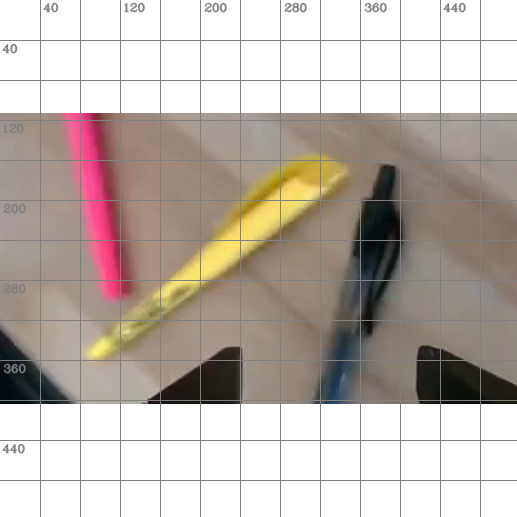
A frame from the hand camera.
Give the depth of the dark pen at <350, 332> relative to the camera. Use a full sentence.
Measured from the camera, the dark pen at <350, 332> is 14.5 cm away.
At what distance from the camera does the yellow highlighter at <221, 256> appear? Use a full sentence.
Relative to the camera, the yellow highlighter at <221, 256> sits at a depth of 15.7 cm.
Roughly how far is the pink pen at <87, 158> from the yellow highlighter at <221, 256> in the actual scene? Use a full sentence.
The straight-line distance between the pink pen at <87, 158> and the yellow highlighter at <221, 256> is 6.8 cm.
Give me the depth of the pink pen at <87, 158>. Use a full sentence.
The pink pen at <87, 158> lies at roughly 18.0 cm from the camera.
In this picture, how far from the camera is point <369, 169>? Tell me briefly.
Point <369, 169> lies at roughly 13.8 cm from the camera.
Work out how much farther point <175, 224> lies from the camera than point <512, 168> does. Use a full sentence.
Relative to the camera, point <175, 224> is deeper than point <512, 168> by 5.2 cm.
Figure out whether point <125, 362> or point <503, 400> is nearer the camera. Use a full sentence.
Out of point <503, 400> and point <125, 362>, closest to the camera is point <503, 400>.
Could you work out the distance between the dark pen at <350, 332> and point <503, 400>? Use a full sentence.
Going straight from the dark pen at <350, 332> to point <503, 400> covers 7.3 cm.
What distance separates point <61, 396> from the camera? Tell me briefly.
The photo places point <61, 396> at a depth of 21.5 cm.
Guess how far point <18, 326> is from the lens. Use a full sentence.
From where the picture was taken, point <18, 326> is about 21.9 cm away.
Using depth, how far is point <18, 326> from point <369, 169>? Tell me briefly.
The distance from point <18, 326> to point <369, 169> is 17.7 cm.
